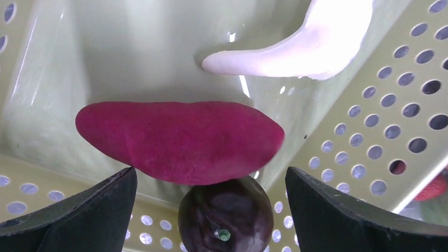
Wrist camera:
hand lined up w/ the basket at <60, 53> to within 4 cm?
Nope
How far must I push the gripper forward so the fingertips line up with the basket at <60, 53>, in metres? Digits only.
0.044
